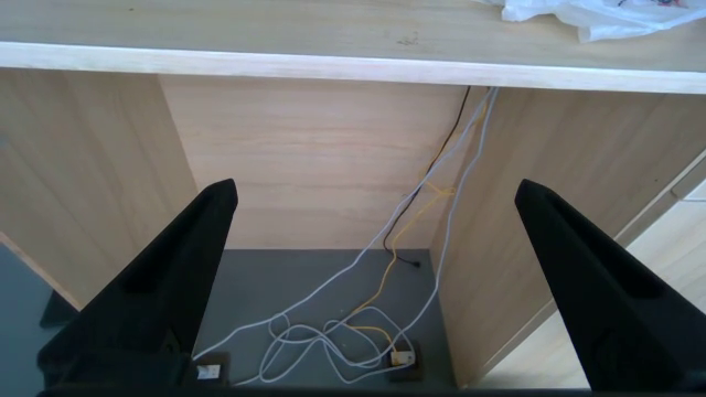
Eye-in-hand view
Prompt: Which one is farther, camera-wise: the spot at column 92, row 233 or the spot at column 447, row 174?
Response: The spot at column 447, row 174

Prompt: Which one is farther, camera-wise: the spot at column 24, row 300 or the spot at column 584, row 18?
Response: The spot at column 24, row 300

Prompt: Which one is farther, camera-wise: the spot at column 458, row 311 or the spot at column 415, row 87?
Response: The spot at column 458, row 311

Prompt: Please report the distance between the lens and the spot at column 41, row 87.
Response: 47.8 cm

